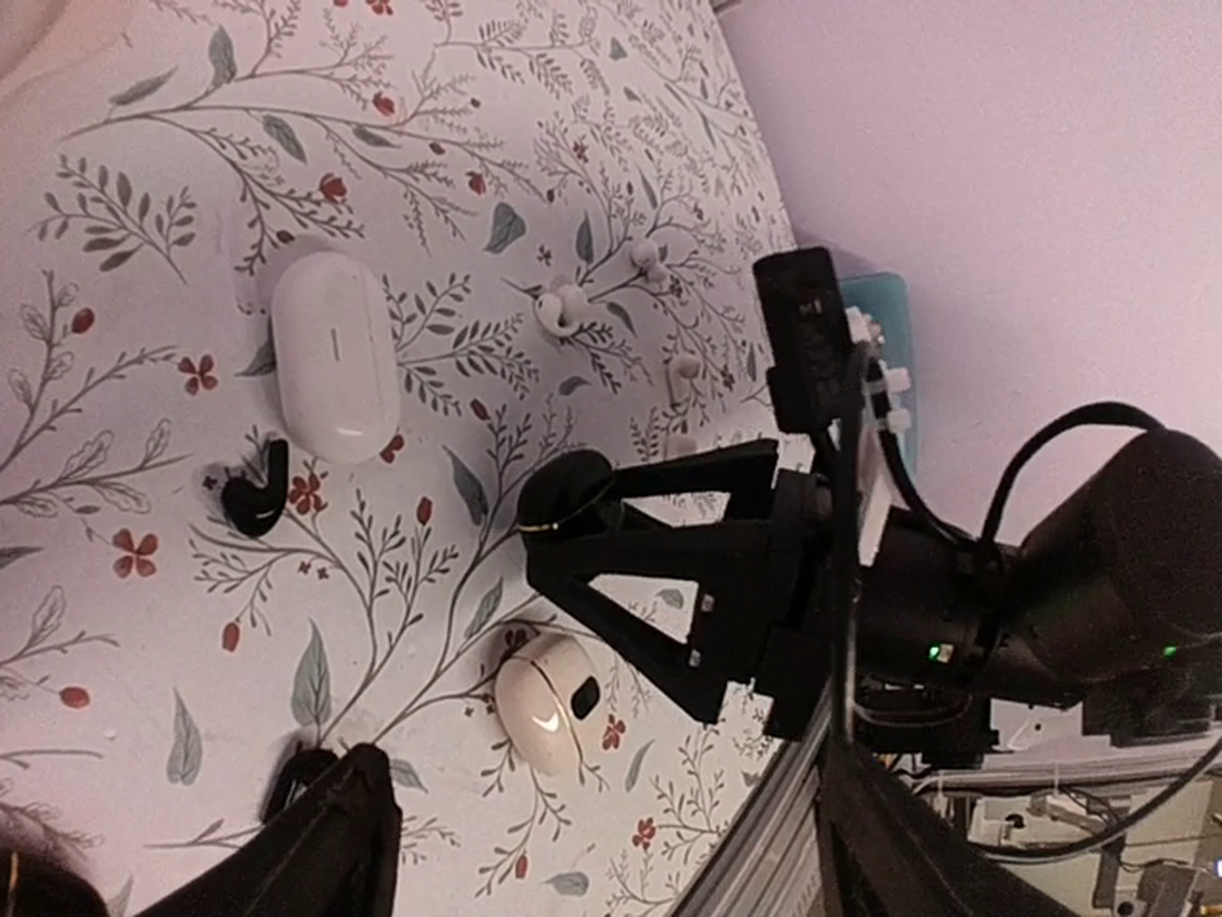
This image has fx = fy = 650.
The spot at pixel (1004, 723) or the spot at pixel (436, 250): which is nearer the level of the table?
spot at pixel (436, 250)

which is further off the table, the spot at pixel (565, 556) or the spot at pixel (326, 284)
spot at pixel (565, 556)

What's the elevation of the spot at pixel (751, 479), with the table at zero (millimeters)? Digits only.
84

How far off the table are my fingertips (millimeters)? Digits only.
122

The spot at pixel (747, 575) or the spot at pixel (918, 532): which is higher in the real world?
spot at pixel (918, 532)

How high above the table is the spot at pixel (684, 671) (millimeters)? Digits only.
77

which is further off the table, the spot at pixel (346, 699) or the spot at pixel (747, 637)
spot at pixel (747, 637)

